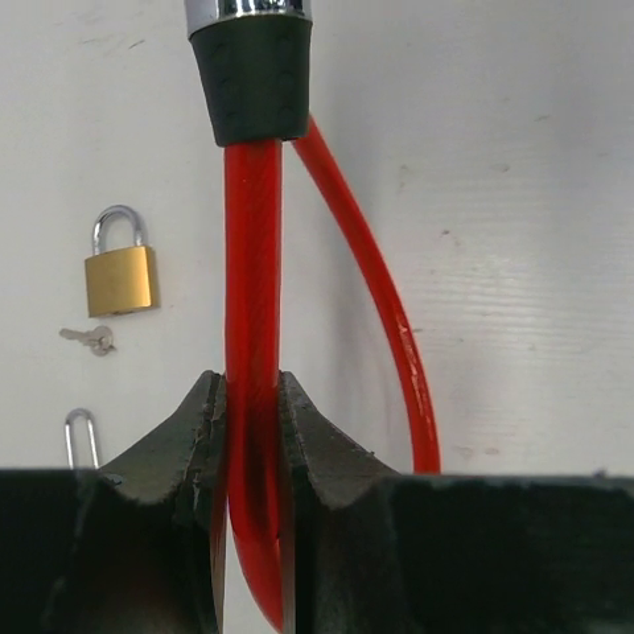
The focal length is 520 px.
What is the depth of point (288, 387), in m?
0.13
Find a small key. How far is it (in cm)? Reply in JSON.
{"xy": [97, 340], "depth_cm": 34.7}
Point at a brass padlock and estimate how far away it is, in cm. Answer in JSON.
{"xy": [123, 274], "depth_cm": 32.7}
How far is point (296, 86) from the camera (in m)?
0.10
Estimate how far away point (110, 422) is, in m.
0.34
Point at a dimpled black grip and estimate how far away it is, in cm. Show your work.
Position in the image: (251, 58)
Opposite edges: (204, 84), (308, 74)
Span in pixels = √((308 − 204)² + (84 − 74)²) = 104 px
True span ≈ 2.0 cm
Distance = focal length × true span ÷ span in pixels = 520 × 2.0 ÷ 104 = 10.0 cm
